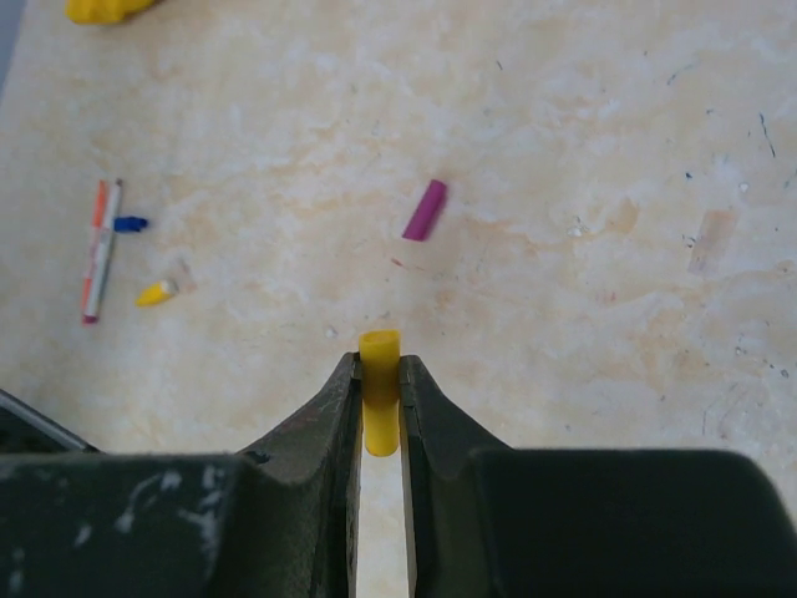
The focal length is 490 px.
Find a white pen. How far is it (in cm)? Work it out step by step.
Location: (106, 233)
Edges: (89, 323), (116, 179)
Size in pixels = √((116 − 89)² + (323 − 179)²) = 147 px
True size ≈ 13.7 cm
Distance from the camera = focal length × true size ÷ size in pixels = 490 × 13.7 ÷ 147 = 45.7 cm
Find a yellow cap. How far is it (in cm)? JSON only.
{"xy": [380, 348], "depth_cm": 13.5}
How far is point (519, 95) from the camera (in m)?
0.300
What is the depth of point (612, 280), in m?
0.267
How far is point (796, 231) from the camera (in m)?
0.235
